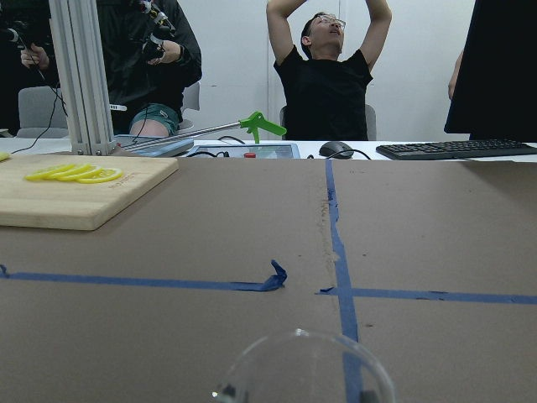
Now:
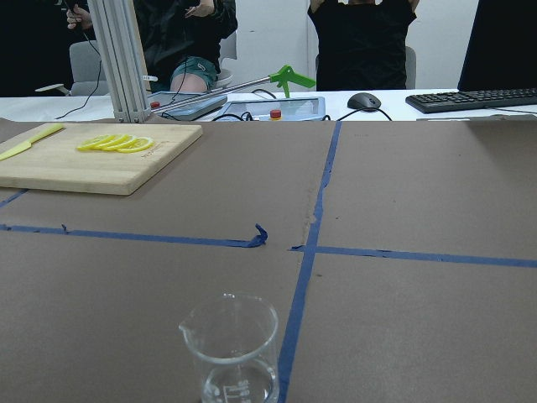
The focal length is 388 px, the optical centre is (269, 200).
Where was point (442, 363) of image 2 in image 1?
out of view
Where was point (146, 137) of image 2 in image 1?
[113, 168]
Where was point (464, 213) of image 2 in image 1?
[508, 248]
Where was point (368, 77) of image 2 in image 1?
[334, 129]
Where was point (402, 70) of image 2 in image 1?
[364, 125]
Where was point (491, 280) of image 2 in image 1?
out of view
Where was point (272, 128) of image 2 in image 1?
[257, 164]
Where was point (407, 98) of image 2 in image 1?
[377, 148]
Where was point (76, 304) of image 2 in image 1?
[18, 379]
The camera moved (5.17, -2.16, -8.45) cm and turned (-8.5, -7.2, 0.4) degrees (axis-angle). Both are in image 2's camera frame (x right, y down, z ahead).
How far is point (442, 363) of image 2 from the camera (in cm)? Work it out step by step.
In image 1: out of view, so can't triangulate
Depth ≈ 24.7 cm
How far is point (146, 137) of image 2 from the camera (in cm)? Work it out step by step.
In image 1: (113, 168)
Lens distortion: small
Without the rotation = (113, 168) rotated by (8.5, 7.2, -0.4) degrees = (164, 112)
Disparity in y = 112 - 137 = -25 px
Pixels from centre = 112 - 200 = -88 px
Depth = (focal length * move down - pixels from centre * move ahead) / disparity = (388 * (-2.16) - (-88) * (-8.45)) / (-25) = (-838.08 - 743.6) / (-25) = -1581.68 / (-25) = 63.3 cm
